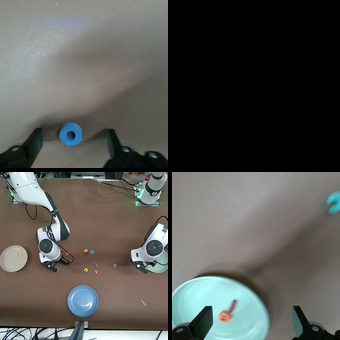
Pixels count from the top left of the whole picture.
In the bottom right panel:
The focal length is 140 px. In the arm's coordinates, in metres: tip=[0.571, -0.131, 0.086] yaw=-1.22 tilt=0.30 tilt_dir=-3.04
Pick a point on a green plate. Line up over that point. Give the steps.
Green plate: at (191, 294)
Going straight down, the gripper lands at: (259, 272)
Error right in the picture ~ -0.136 m
Error up in the picture ~ -0.047 m
Picture right, in the arm's axes = (cos(yaw), sin(yaw)) = (cos(-1.22), sin(-1.22)) = (0.344, -0.939)
Picture up, in the arm's axes = (-sin(yaw), cos(yaw)) = (0.939, 0.344)
Move = error right * picture right + error up * picture up = -0.136 * (0.344, -0.939) + (-0.047) * (0.939, 0.344) = (-0.091, 0.112) m
Target = tip + move = (0.571, -0.131) + (-0.091, 0.112) = (0.480, -0.019) m
Distance to move = sqrt((-0.091)**2 + 0.112**2) = 0.144 m
Lined up already (within 0.02 m)? 0.144 >= 0.02, so no
